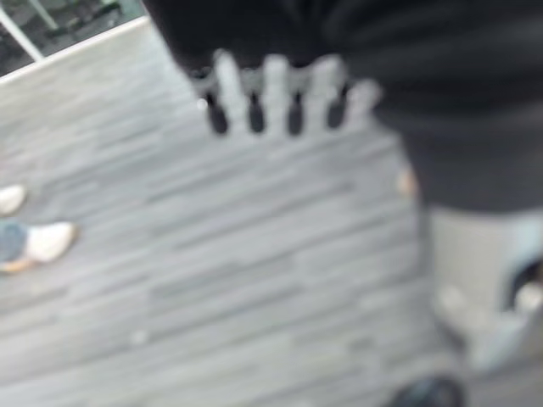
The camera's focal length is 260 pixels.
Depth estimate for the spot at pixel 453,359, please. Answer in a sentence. The distance between the camera and the spot at pixel 453,359 comes out to 15.1 inches.
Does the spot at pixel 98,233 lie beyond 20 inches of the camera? Yes
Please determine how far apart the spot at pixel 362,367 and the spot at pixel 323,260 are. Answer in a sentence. A string stretched from the spot at pixel 362,367 to the spot at pixel 323,260 would measure 7.1 inches.
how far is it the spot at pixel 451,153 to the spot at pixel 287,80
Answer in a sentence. The spot at pixel 451,153 and the spot at pixel 287,80 sit about 3.2 inches from each other.
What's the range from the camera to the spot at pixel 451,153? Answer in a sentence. In this image, the depth of the spot at pixel 451,153 is roughly 4.2 inches.
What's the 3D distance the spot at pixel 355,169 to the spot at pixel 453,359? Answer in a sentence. The segment joining the spot at pixel 355,169 and the spot at pixel 453,359 has a length of 15.4 inches.
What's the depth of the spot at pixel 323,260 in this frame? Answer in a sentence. The z-distance from the camera to the spot at pixel 323,260 is 19.7 inches.
